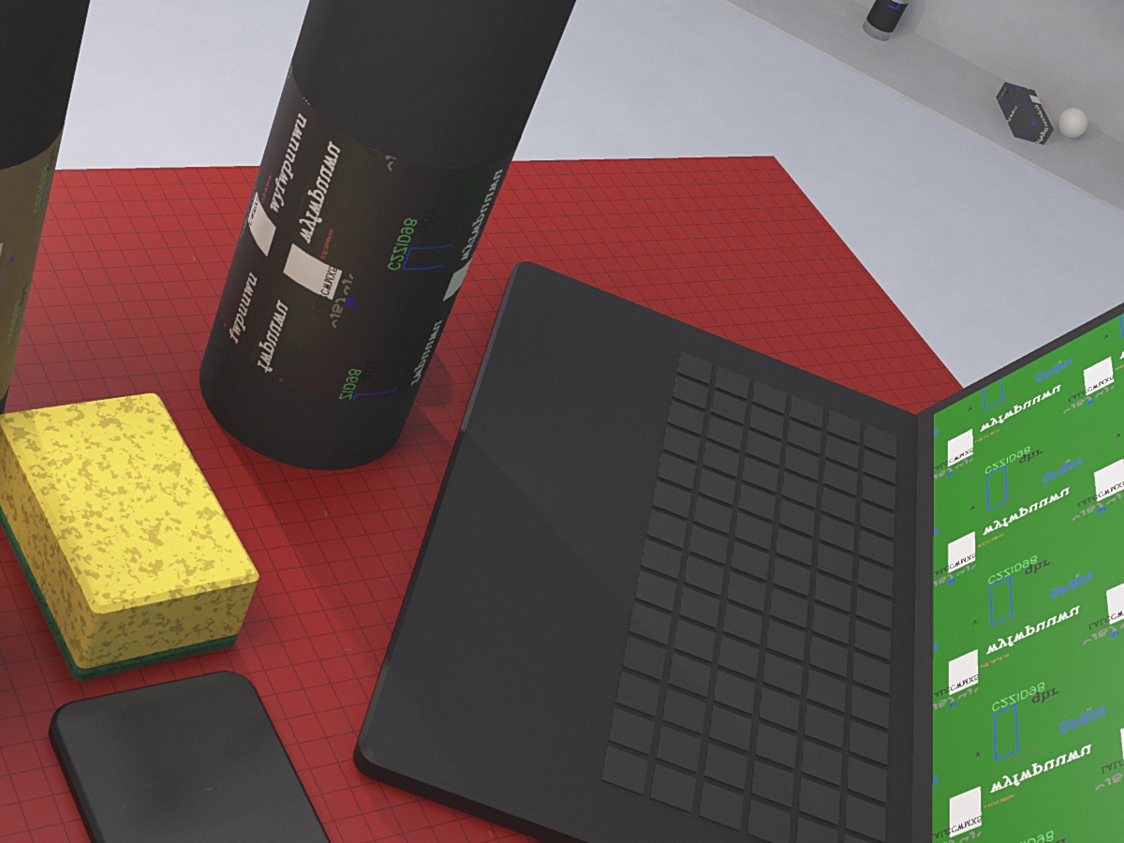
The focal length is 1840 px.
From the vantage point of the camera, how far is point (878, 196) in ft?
7.829

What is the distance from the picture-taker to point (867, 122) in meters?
2.525

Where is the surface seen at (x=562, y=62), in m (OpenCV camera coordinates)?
(0.001, -0.459, 2.354)

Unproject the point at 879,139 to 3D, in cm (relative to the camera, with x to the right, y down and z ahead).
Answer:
(43.0, -38.3, 250.1)

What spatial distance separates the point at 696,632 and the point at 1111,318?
0.849ft

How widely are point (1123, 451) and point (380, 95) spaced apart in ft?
1.141

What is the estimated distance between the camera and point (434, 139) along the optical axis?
0.637 meters

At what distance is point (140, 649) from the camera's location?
2.075 ft

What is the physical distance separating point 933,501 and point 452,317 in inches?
9.22

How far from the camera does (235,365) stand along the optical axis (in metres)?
0.722

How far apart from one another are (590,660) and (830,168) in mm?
1778

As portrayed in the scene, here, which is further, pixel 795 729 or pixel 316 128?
pixel 795 729

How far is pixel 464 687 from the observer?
671 millimetres

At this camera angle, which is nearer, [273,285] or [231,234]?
[273,285]

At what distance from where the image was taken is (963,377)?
2.148 metres

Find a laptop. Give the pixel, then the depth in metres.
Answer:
(762, 595), 0.761 metres

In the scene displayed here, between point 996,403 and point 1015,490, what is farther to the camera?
point 996,403

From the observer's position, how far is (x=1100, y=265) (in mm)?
2459
